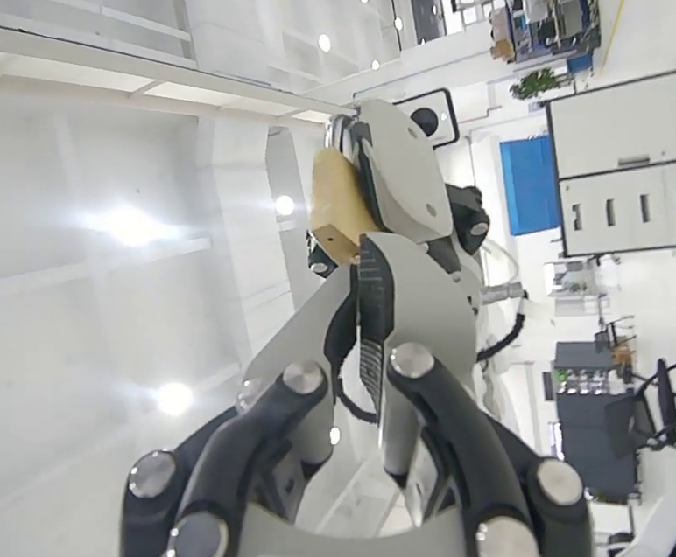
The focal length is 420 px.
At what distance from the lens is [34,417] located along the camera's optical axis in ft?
10.525

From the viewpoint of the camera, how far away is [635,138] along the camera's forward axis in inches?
64.48

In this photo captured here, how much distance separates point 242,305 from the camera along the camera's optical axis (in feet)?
15.211

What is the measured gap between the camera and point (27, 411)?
3171 mm

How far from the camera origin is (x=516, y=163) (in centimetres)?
200.5

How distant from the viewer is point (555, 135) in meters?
1.763

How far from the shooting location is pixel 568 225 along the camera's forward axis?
1.814 m

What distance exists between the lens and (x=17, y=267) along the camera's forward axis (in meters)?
3.113

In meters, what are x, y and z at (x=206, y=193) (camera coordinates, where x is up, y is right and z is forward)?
(0.931, -1.398, 4.375)

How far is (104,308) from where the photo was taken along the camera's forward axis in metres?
3.593
